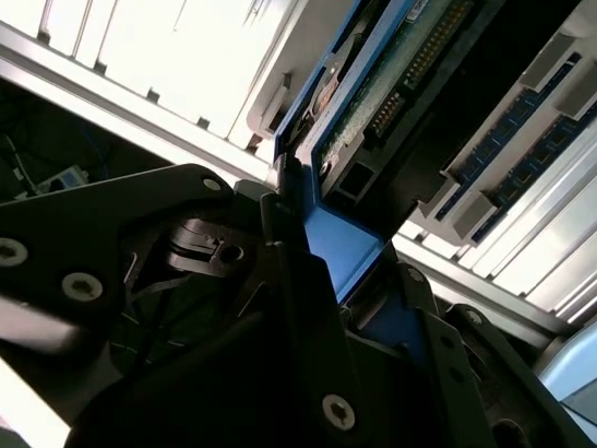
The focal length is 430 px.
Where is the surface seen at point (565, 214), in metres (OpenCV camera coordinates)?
(0.221, -0.008, 0.358)

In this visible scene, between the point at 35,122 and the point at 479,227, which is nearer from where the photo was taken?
the point at 479,227

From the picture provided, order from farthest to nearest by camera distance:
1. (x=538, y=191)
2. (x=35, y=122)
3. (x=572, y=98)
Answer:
(x=35, y=122) > (x=538, y=191) > (x=572, y=98)

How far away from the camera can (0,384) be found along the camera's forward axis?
0.06 metres

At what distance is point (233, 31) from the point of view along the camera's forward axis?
0.951 ft

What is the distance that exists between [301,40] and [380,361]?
250mm

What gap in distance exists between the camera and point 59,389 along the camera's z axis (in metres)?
0.06

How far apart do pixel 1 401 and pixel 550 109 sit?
34.6 centimetres

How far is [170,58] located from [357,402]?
287 mm

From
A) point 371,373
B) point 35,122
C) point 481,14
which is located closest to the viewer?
point 371,373

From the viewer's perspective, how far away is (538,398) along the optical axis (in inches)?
3.83

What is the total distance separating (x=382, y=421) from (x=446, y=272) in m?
0.33

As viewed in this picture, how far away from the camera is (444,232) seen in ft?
1.16

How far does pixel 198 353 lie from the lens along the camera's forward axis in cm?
7.3

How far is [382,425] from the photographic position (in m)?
0.07

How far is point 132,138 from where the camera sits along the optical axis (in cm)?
32.3

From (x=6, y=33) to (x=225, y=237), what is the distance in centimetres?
28.5

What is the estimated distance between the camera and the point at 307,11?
0.924 feet

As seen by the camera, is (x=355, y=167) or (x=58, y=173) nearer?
(x=355, y=167)

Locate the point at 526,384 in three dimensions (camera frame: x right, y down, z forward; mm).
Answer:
(53, 37, 101)

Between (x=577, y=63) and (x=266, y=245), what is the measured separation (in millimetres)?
292

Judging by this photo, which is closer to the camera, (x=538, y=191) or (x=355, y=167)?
(x=355, y=167)

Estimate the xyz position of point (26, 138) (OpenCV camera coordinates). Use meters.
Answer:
(-0.746, -0.235, 1.164)
